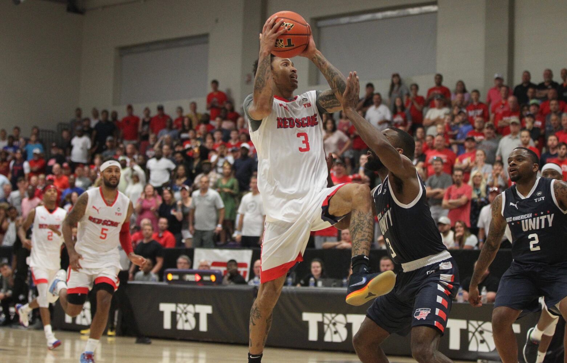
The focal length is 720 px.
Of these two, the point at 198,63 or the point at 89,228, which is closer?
the point at 89,228

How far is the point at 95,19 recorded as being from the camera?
25.9 meters

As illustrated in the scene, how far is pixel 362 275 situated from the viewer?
487 centimetres

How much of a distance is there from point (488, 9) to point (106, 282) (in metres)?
12.4

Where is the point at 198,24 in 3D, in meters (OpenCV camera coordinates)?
(-2.71, -4.98, 23.00)

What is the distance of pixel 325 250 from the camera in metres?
12.1

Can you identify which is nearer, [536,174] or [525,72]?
[536,174]

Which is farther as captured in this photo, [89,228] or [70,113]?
[70,113]

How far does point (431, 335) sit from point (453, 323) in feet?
15.8

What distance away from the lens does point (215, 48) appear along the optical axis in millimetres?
22406

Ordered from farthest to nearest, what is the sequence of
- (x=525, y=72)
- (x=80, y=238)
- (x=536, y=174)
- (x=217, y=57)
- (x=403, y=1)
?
1. (x=217, y=57)
2. (x=403, y=1)
3. (x=525, y=72)
4. (x=80, y=238)
5. (x=536, y=174)

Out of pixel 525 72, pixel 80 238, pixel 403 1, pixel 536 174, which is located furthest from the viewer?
pixel 403 1

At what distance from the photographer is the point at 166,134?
771 inches

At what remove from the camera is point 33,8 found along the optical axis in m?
25.2

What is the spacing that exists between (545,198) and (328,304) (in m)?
4.51

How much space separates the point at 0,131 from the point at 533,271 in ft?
67.3

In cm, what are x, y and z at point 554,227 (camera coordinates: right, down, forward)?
(242, 41, 648)

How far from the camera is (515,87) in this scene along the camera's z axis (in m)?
15.6

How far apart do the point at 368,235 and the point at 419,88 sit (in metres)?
13.7

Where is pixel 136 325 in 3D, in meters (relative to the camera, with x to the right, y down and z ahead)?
(-2.44, 2.38, 11.96)

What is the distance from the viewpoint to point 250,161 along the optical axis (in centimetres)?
1565

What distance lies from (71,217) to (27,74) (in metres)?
18.1

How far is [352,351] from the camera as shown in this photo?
404 inches
